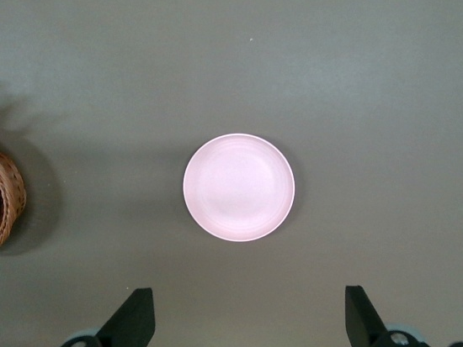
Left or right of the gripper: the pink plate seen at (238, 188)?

left

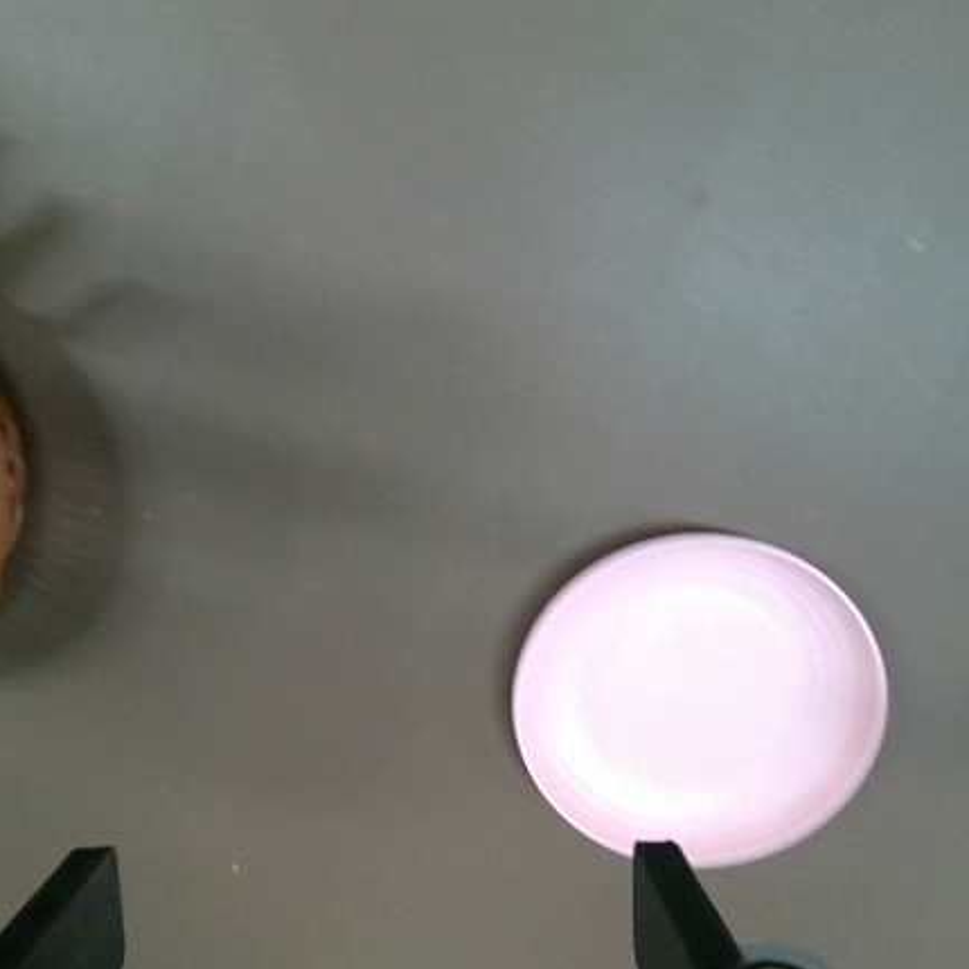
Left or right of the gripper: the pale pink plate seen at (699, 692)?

right

